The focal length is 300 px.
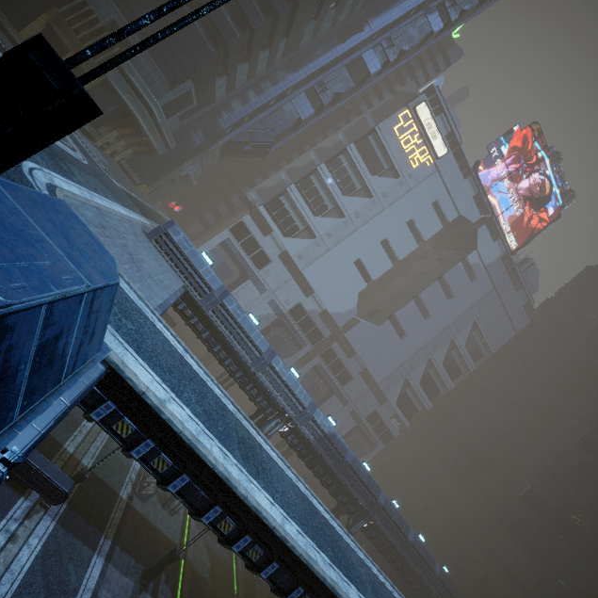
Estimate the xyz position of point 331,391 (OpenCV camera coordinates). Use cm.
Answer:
(591, 1655, 5389)

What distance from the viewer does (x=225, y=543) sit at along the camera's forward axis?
337 inches

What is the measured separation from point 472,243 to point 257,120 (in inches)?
1770

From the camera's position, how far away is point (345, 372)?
54208 millimetres

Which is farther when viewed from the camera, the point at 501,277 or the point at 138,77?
the point at 501,277

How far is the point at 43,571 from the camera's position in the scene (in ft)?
45.9

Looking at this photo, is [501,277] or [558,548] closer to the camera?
[558,548]

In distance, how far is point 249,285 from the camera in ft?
155

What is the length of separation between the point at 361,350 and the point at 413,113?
4123 centimetres

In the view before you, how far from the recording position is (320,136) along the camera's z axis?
6250cm

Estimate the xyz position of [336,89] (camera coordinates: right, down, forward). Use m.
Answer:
(5.21, -28.83, 41.65)

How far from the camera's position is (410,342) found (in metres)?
56.4

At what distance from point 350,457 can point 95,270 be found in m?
28.4

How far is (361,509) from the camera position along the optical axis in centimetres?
2767

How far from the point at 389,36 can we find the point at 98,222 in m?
49.9

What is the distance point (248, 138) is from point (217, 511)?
41858 mm

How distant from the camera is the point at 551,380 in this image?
2271 inches

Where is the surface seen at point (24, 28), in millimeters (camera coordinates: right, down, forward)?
(-21011, -20713, 23190)

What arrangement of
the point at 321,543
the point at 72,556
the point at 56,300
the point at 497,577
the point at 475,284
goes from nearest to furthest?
the point at 56,300, the point at 321,543, the point at 72,556, the point at 497,577, the point at 475,284

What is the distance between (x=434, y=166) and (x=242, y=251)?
120 ft

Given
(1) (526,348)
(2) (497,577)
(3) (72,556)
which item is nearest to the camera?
(3) (72,556)

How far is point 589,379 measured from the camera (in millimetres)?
54315

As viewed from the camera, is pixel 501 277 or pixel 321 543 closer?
pixel 321 543
